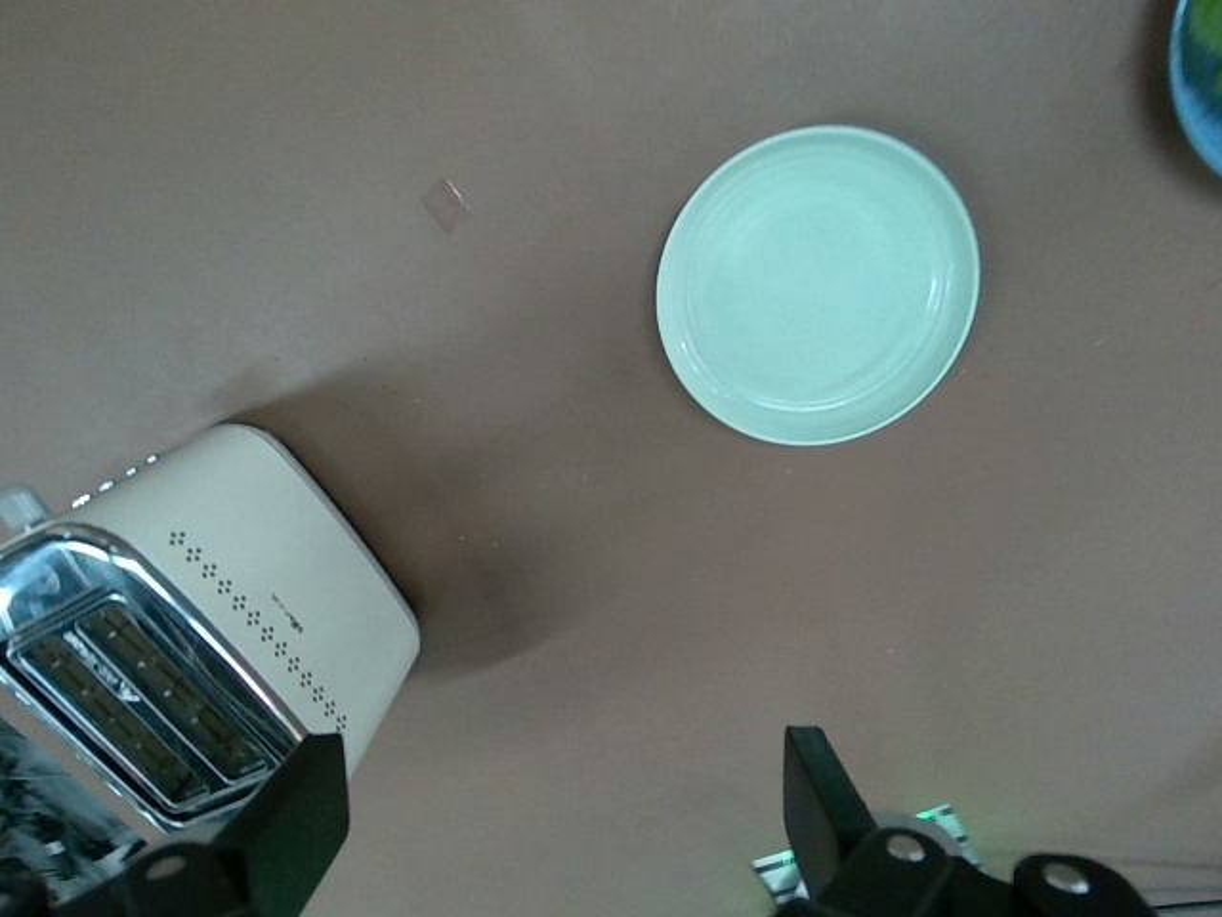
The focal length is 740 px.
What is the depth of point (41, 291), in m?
0.55
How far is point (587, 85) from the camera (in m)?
0.45
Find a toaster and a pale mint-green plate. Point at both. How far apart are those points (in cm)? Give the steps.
Toaster: pixel (201, 619), depth ≈ 43.1 cm
Pale mint-green plate: pixel (821, 268), depth ≈ 47.8 cm
Difference in the image plane ≈ 43.5 cm
Depth difference = 47.8 − 43.1 = 4.7 cm
Total distance = √(difference in the image plane² + depth difference²) = √(43.5² + 4.7²) = 43.8 cm
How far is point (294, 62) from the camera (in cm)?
46.5
